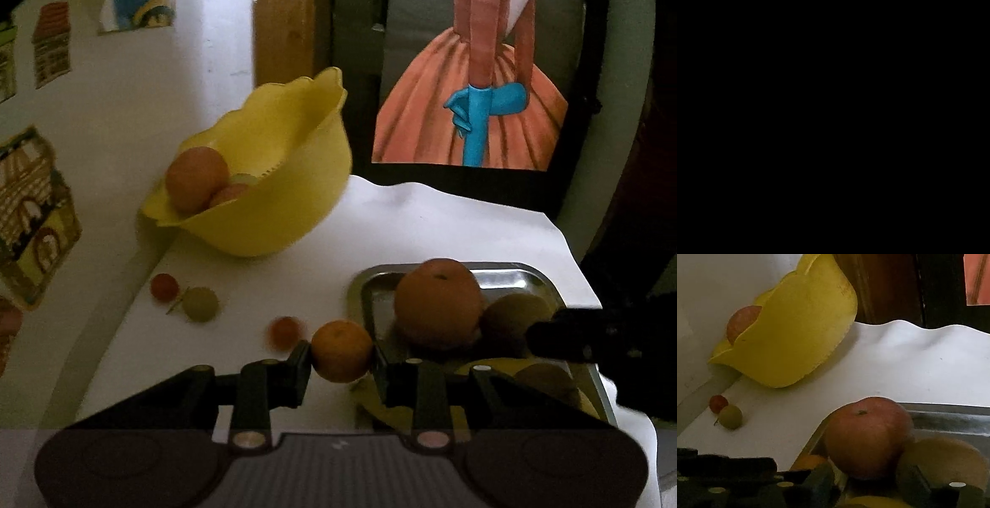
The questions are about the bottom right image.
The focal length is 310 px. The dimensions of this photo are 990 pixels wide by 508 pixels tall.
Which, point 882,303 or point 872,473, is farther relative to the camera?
point 882,303

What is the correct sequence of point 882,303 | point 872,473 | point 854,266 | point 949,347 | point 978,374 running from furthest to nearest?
point 882,303, point 854,266, point 949,347, point 978,374, point 872,473

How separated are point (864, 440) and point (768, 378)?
16.7cm

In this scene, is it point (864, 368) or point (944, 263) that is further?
point (944, 263)

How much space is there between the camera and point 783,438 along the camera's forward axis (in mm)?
320

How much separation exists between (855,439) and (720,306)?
30.7 cm

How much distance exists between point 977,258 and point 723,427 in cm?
57.7

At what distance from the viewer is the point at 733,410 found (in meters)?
0.351

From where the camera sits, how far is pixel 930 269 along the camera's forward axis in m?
0.623

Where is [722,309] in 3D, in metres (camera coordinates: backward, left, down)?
(-0.426, 0.164, -0.104)

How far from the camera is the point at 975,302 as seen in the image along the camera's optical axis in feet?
2.084

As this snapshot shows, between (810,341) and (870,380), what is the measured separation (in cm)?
8.8

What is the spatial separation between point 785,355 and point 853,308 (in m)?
0.095

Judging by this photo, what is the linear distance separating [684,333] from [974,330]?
1.265 ft

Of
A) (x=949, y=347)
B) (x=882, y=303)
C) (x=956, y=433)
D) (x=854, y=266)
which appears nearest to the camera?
(x=956, y=433)

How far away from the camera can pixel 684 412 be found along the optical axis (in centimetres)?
38.9

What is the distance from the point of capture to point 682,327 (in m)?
0.376

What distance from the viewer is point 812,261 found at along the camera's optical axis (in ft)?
0.958

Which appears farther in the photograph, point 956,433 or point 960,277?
point 960,277

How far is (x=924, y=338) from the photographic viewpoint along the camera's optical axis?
404 mm

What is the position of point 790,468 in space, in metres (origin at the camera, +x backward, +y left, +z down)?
(-0.266, 0.039, 0.076)

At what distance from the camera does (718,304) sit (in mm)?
419

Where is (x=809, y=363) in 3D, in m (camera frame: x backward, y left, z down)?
(-0.337, 0.026, -0.019)
